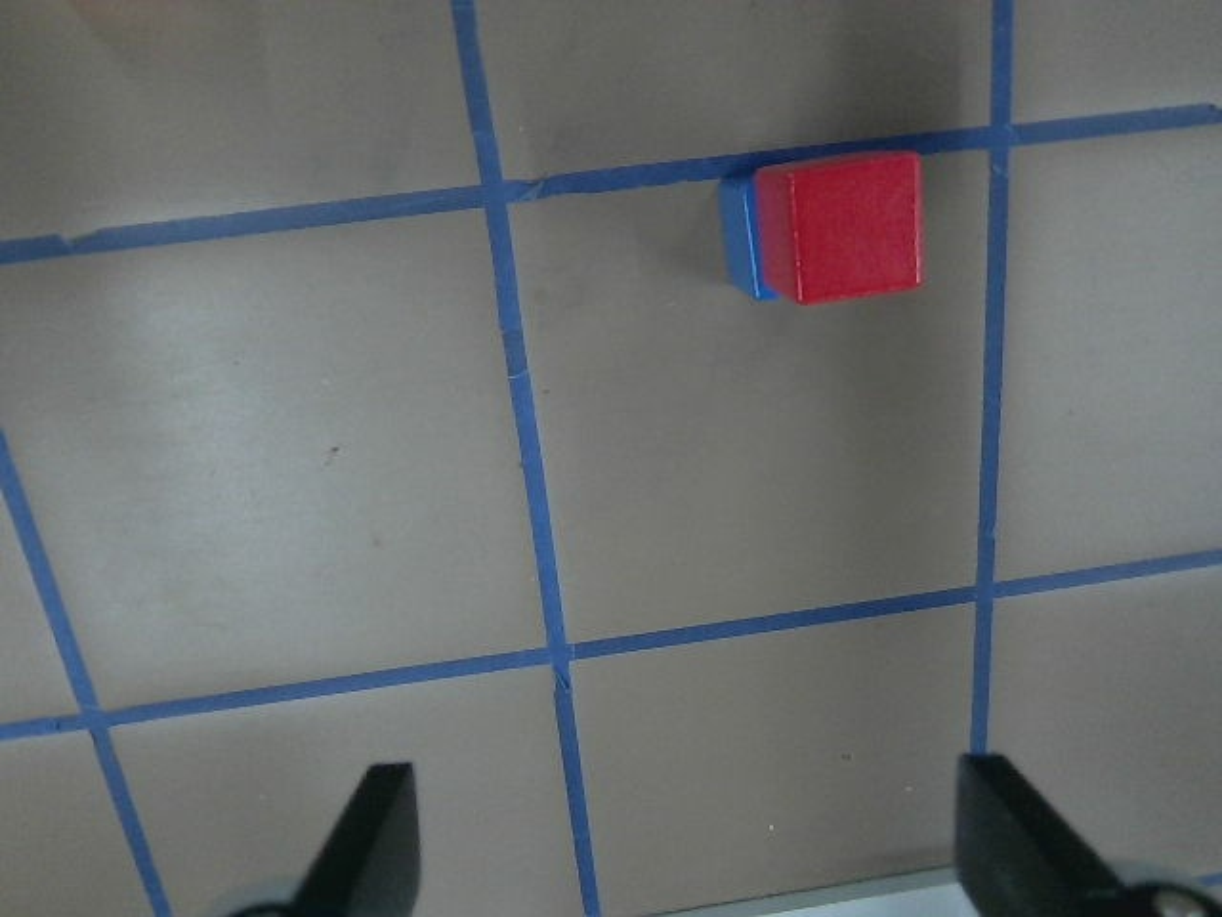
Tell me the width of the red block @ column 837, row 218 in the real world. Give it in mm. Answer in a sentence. My estimate is 62 mm.
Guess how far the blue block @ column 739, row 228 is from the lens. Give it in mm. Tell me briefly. 385 mm.
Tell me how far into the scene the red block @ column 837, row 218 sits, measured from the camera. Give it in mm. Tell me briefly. Around 326 mm.
